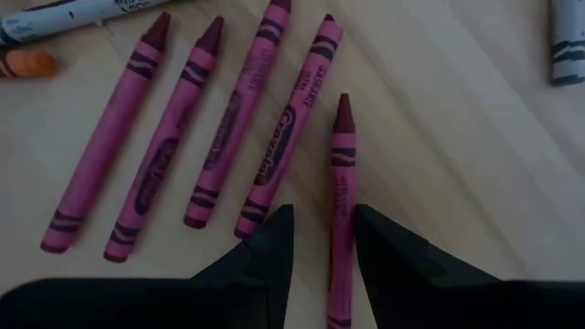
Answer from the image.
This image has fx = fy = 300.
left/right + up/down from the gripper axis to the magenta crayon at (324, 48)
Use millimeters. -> The alignment correction needed for the magenta crayon at (324, 48) in the tool frame is 1 mm left and 57 mm up.
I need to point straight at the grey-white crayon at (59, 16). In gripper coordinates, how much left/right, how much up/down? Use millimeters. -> Move the gripper 89 mm left and 67 mm up.
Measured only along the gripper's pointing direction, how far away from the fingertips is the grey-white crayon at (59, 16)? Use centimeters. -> Around 1.2 cm forward.
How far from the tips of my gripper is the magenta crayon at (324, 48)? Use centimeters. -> The magenta crayon at (324, 48) is 5.8 cm away.
